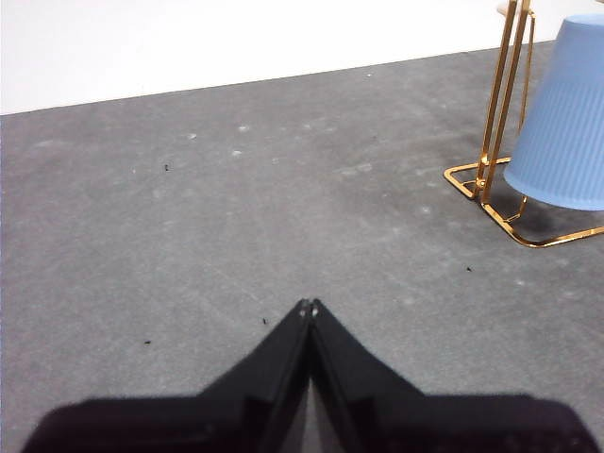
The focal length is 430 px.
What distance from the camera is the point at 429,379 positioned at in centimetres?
23.3

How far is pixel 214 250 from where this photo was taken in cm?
33.8

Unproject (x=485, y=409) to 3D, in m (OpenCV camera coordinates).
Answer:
(0.022, 0.023, 0.055)

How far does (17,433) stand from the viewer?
0.729ft

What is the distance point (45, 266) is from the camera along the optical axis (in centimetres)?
33.5

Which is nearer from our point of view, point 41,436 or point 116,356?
point 41,436

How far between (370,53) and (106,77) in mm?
422

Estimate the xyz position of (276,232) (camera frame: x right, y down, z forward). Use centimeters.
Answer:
(-2.7, 0.4, 35.3)

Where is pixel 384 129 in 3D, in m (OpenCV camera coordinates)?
(0.089, -0.115, 0.506)

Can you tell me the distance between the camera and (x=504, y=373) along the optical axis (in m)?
0.233

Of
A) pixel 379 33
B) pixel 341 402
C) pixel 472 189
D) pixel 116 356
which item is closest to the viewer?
pixel 341 402

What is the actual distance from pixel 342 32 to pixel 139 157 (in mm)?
402

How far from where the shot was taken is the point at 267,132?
52.3 cm

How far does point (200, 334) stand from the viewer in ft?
0.884

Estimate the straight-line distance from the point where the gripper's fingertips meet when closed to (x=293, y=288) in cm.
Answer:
16.7

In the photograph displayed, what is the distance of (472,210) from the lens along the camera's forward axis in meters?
0.359

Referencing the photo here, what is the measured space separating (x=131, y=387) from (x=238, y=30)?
1.873 feet

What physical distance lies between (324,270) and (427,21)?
588 mm

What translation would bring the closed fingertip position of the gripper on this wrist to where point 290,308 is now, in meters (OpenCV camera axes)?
(-0.012, 0.027, 0.151)

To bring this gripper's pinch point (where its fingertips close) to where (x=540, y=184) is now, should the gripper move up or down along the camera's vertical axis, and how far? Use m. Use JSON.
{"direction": "up", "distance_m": 0.055}

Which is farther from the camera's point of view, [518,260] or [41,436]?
[518,260]

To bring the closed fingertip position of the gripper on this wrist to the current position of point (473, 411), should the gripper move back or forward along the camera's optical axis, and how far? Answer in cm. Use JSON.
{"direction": "back", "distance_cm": 7.8}

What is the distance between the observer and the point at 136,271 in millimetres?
323

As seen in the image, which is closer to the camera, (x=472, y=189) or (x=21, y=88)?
(x=472, y=189)

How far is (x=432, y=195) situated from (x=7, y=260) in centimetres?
35.9

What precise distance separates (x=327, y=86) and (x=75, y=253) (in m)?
0.442

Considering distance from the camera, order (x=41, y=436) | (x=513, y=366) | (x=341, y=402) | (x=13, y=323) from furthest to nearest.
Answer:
(x=13, y=323), (x=513, y=366), (x=341, y=402), (x=41, y=436)
